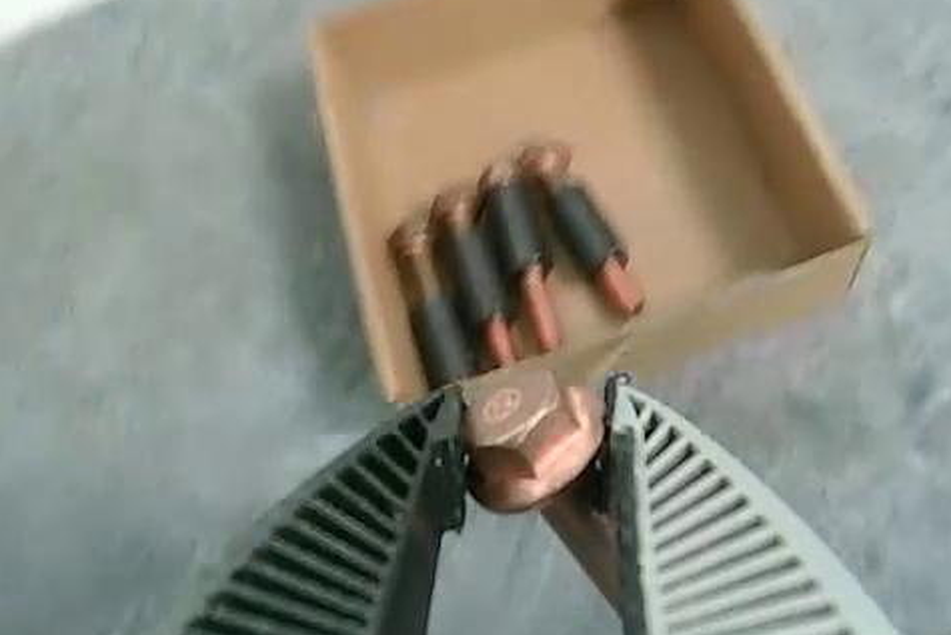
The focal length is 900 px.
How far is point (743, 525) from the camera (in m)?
0.098
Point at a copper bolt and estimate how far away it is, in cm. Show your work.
Position in the image: (533, 433)
Edges: (468, 448), (601, 432)
Apparent size = sqrt((601 - 468)^2 + (448 - 432)^2) = 134 px
Real size: about 1.8 cm
Depth = focal length * real size / apparent size = 900 * 1.8 / 134 = 12.1 cm
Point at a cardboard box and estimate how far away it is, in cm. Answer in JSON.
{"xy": [613, 39], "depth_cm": 37.4}
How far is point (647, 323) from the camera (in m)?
0.271
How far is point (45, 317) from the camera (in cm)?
36.0
